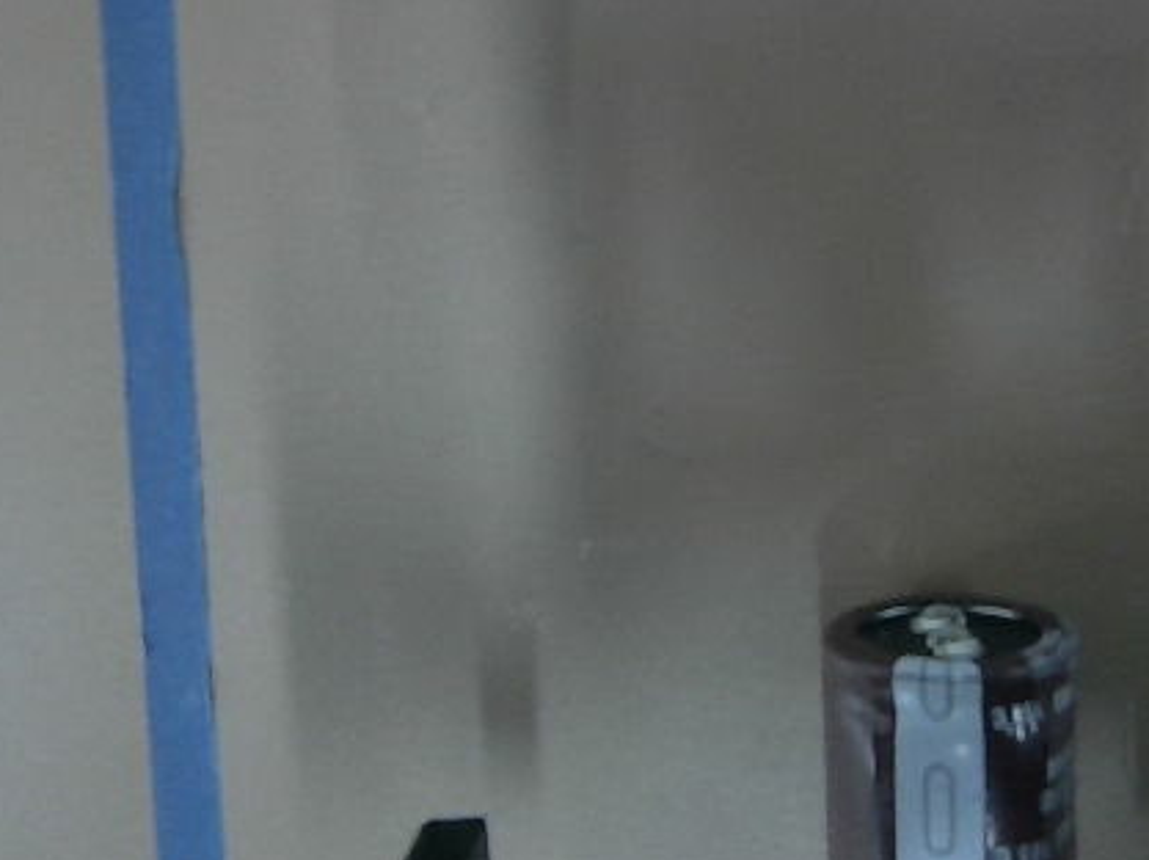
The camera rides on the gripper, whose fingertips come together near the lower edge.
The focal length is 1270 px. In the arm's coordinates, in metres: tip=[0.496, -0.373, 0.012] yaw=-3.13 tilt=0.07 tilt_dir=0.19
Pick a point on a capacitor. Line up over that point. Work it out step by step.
Capacitor: pixel (946, 693)
Going straight down, the gripper lands at: (836, 853)
Offset right in the image ≈ 0.011 m
Offset up in the image ≈ 0.027 m
Image right, in the arm's axes = (cos(yaw), sin(yaw)) = (cos(-3.13), sin(-3.13)) = (-1.000, -0.012)
Image up, in the arm's axes = (-sin(yaw), cos(yaw)) = (0.012, -1.000)
Move = offset right · image right + offset up · image up = 0.011 · (-1.000, -0.012) + 0.027 · (0.012, -1.000) = (-0.011, -0.027) m
Goal = tip + move = (0.496, -0.373) + (-0.011, -0.027) = (0.485, -0.400) m
Length of the move = √((-0.011)² + (-0.027)²) = 0.029 m
Lined up to begin with (within 0.02 m)? 0.029 ≥ 0.02, so no
